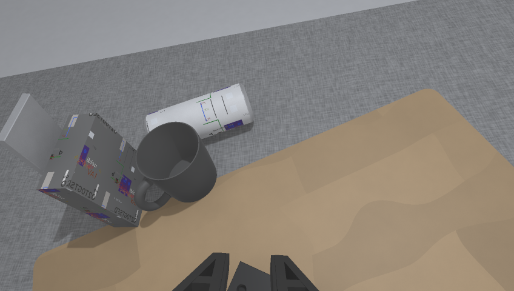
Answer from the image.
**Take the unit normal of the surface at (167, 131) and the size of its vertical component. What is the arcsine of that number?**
1 deg

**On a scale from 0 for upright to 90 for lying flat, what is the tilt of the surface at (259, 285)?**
90 deg

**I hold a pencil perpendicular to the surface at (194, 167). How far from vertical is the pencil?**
90 deg

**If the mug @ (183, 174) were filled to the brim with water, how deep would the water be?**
0.071 metres

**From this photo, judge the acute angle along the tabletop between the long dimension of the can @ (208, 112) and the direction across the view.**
16 deg

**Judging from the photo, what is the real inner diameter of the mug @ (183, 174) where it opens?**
0.069 metres

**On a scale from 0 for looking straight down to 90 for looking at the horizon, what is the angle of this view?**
33 deg

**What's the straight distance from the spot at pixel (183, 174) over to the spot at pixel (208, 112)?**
0.096 metres

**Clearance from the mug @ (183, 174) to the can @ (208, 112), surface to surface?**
0.007 metres

